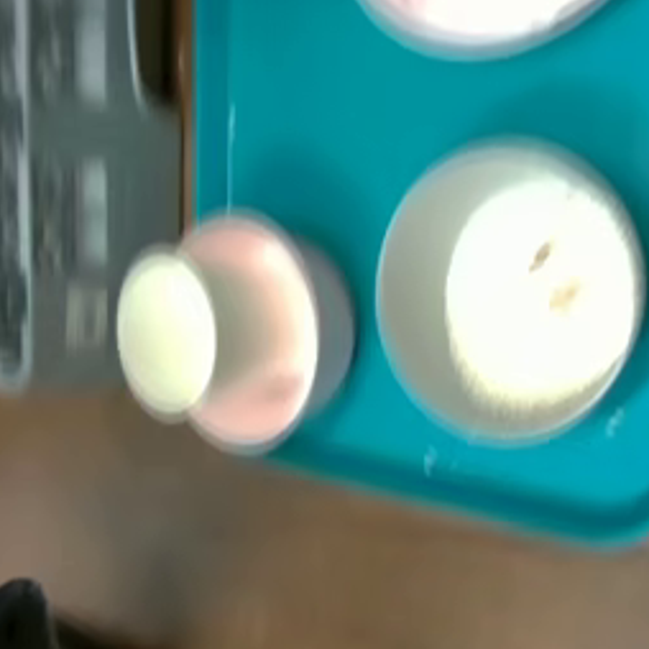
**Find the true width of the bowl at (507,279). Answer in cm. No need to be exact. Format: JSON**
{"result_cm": 12}

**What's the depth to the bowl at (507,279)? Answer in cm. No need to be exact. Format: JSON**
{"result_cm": 38}

